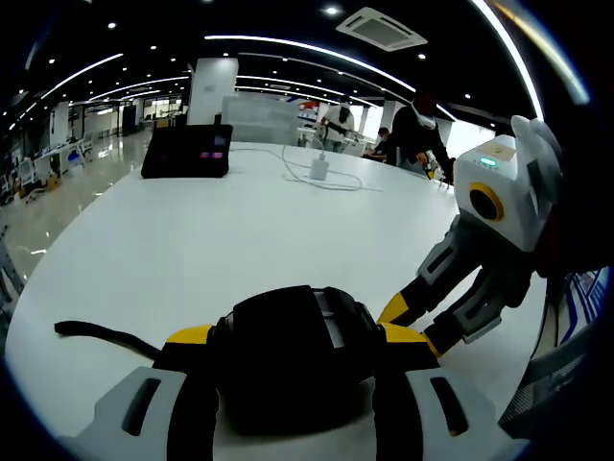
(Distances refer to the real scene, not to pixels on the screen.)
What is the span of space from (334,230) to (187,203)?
0.836 ft

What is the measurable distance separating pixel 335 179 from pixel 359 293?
1.447ft

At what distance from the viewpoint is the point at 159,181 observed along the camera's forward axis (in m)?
0.376

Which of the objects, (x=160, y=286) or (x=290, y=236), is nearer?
(x=160, y=286)

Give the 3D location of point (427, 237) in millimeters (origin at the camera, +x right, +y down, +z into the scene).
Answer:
(257, 8, 363)

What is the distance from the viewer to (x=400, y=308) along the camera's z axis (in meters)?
0.143

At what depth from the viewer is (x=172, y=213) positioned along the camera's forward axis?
0.274 metres

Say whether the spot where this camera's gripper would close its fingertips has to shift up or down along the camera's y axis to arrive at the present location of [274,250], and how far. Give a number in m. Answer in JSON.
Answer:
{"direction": "up", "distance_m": 0.039}

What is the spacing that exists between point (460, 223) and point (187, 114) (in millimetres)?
4794

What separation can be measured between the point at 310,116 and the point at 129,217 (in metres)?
6.032

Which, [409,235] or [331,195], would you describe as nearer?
[409,235]

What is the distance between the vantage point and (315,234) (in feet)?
0.967

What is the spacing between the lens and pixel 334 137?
8.625 ft

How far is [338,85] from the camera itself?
16.528 ft

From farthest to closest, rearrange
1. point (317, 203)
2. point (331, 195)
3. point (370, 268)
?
1. point (331, 195)
2. point (317, 203)
3. point (370, 268)

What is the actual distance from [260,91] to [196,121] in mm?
2901

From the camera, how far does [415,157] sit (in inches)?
46.65

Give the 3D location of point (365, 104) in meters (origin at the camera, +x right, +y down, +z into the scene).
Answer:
(2.021, -4.191, 5.386)

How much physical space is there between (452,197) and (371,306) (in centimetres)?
106.5

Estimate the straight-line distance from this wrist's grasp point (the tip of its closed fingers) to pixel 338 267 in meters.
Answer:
0.133

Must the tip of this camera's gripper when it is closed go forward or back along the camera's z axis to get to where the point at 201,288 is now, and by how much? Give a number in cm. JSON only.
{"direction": "forward", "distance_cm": 5.8}

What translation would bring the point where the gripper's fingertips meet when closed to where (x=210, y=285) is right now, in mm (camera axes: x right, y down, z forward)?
(-93, -8, 64)

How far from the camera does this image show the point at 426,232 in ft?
1.263

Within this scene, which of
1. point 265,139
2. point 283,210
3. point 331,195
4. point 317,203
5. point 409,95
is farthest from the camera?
point 409,95

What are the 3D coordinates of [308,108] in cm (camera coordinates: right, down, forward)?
(17.4, -374.0, 522.4)

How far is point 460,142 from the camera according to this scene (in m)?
3.810

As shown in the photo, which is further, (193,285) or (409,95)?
(409,95)
